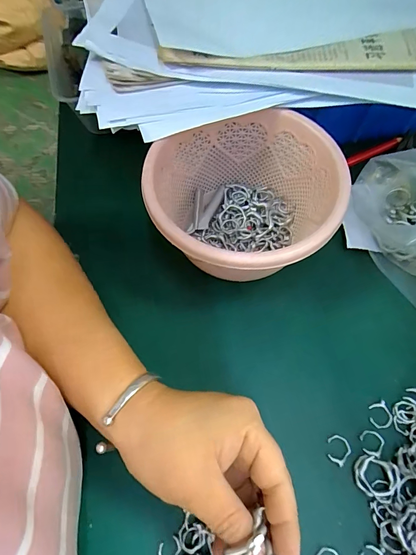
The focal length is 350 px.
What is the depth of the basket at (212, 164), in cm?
29.1
